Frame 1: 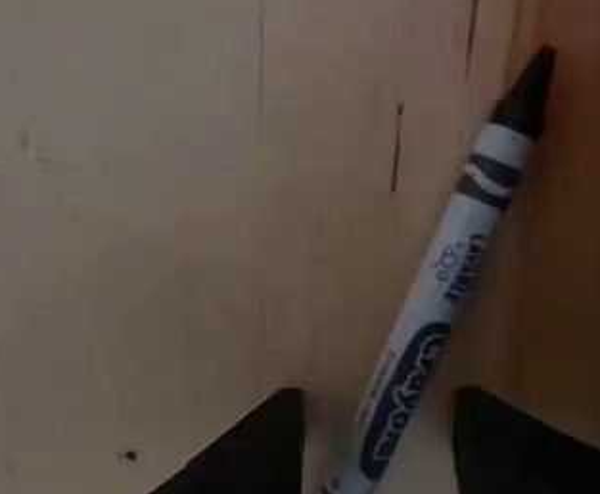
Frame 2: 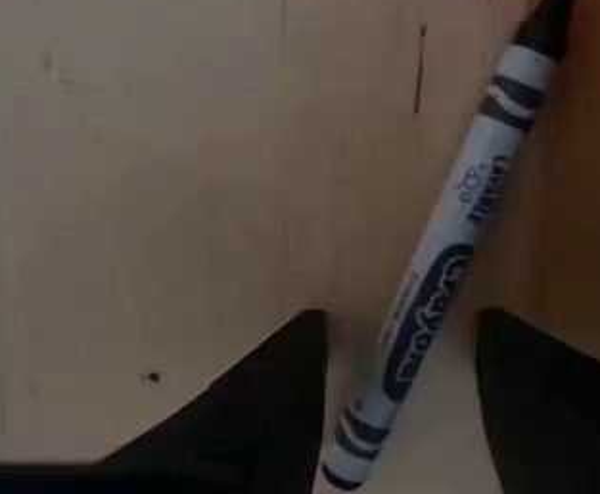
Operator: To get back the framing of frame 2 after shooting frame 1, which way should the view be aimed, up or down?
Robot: Down.
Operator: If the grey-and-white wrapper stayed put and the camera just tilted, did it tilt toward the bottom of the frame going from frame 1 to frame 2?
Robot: Yes.
